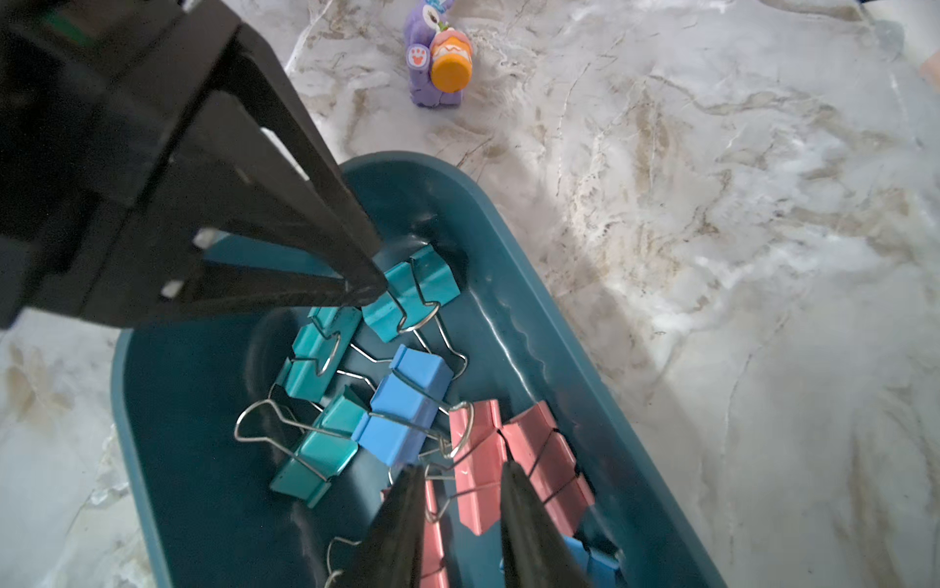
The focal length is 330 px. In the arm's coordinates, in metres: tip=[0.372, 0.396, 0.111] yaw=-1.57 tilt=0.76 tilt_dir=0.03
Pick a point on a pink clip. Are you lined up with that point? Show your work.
Pink clip: pixel (478, 457)
Going straight down, the gripper lands at: (468, 448)
Gap right in the image ≈ 0.005 m
Gap up in the image ≈ -0.004 m
Image right, in the arm's axes = (cos(yaw), sin(yaw)) = (cos(-1.57), sin(-1.57)) = (0.001, -1.000)
Image up, in the arm's axes = (-sin(yaw), cos(yaw)) = (1.000, 0.001)
Move = gap right × image right + gap up × image up = 0.005 × (0.001, -1.000) + (-0.004) × (1.000, 0.001) = (-0.004, -0.005) m
New position = tip + move = (0.372, 0.396) + (-0.004, -0.005) = (0.368, 0.391) m
Distance to move = √((-0.004)² + (-0.005)²) = 0.006 m
Lined up (within 0.02 m)? 0.006 < 0.02, so yes
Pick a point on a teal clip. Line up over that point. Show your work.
Teal clip: pixel (416, 284)
Going straight down, the gripper lands at: (468, 448)
Gap right in the image ≈ -0.028 m
Gap up in the image ≈ 0.075 m
Image right, in the arm's axes = (cos(yaw), sin(yaw)) = (cos(-1.57), sin(-1.57)) = (0.001, -1.000)
Image up, in the arm's axes = (-sin(yaw), cos(yaw)) = (1.000, 0.001)
Move = gap right × image right + gap up × image up = -0.028 × (0.001, -1.000) + 0.075 × (1.000, 0.001) = (0.075, 0.028) m
New position = tip + move = (0.372, 0.396) + (0.075, 0.028) = (0.447, 0.424) m
Distance to move = √(0.075² + 0.028²) = 0.080 m
Lined up already (within 0.02 m)? 0.080 ≥ 0.02, so no
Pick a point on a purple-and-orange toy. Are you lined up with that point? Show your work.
Purple-and-orange toy: pixel (436, 62)
Going straight down, the gripper lands at: (468, 448)
Gap right in the image ≈ -0.019 m
Gap up in the image ≈ 0.197 m
Image right, in the arm's axes = (cos(yaw), sin(yaw)) = (cos(-1.57), sin(-1.57)) = (0.001, -1.000)
Image up, in the arm's axes = (-sin(yaw), cos(yaw)) = (1.000, 0.001)
Move = gap right × image right + gap up × image up = -0.019 × (0.001, -1.000) + 0.197 × (1.000, 0.001) = (0.197, 0.019) m
New position = tip + move = (0.372, 0.396) + (0.197, 0.019) = (0.569, 0.415) m
Distance to move = √(0.197² + 0.019²) = 0.198 m
Lined up (within 0.02 m)? 0.198 ≥ 0.02, so no
